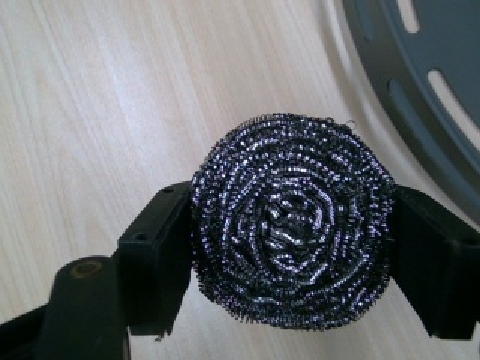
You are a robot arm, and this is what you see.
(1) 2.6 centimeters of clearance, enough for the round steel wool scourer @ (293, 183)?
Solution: nope
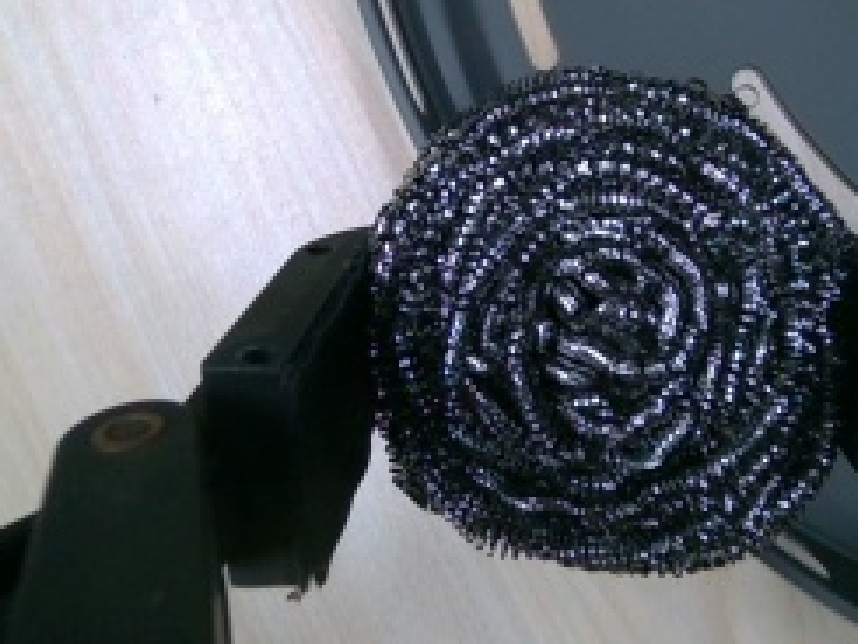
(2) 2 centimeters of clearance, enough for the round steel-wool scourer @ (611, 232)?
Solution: nope
